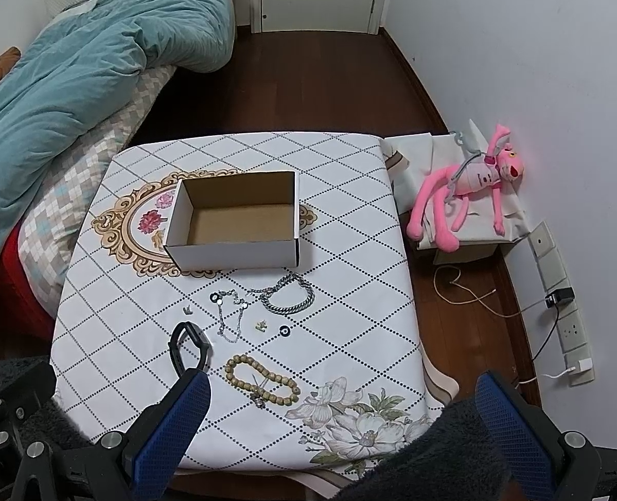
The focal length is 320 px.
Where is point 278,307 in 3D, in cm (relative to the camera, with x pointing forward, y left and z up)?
(41.5, 4.1, -7.5)

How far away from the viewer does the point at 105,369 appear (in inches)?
14.25

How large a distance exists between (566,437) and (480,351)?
90.3 centimetres

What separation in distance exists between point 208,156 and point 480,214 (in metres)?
0.740

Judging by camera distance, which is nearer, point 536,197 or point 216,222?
point 216,222

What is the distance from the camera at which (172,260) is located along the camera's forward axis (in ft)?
1.354

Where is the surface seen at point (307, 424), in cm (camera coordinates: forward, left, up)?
(33.9, 0.5, -20.6)

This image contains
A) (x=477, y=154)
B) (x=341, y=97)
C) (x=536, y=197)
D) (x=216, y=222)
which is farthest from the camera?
(x=341, y=97)

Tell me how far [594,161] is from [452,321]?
60.9 centimetres

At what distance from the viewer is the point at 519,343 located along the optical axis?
0.768m

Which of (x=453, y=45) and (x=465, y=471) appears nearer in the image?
(x=465, y=471)

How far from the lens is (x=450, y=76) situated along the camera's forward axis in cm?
110.8

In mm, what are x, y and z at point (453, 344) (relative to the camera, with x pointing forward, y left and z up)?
(821, -416, -268)

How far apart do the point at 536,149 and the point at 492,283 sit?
0.467 metres

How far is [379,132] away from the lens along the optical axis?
4.306ft

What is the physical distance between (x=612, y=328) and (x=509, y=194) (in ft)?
1.616

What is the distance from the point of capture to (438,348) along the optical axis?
2.678 ft

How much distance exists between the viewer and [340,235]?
0.478 metres

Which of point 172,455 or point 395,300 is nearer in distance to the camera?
point 172,455

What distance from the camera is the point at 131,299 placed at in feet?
1.375

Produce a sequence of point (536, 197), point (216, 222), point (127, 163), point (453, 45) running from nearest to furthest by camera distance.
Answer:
point (216, 222) < point (127, 163) < point (536, 197) < point (453, 45)

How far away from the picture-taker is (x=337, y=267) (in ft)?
1.475
